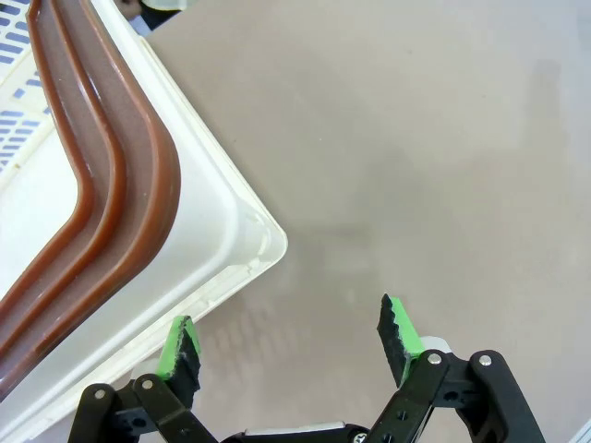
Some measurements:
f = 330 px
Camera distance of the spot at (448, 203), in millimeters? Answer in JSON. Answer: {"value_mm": 245}
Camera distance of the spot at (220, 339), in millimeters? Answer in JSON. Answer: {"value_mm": 249}
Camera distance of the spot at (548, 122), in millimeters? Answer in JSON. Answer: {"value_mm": 243}
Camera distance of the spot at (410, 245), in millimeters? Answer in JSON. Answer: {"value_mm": 244}
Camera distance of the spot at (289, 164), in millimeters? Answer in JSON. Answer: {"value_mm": 258}
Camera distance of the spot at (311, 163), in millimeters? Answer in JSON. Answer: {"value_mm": 256}
